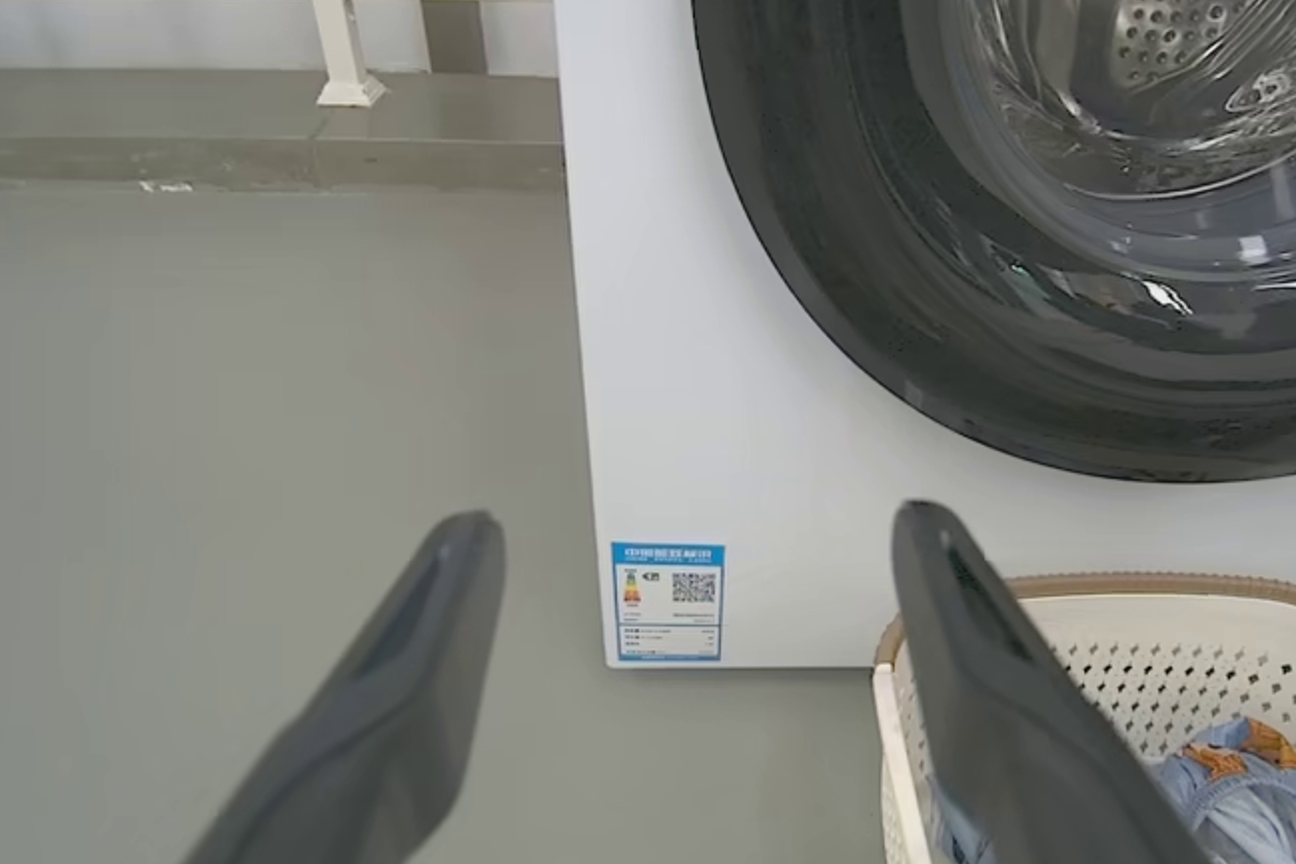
Width-wise, the small blue label at pixel (671, 577) comes in at 6.2 centimeters.
The distance between the lens and the small blue label at pixel (671, 577) is 54.8 centimeters.
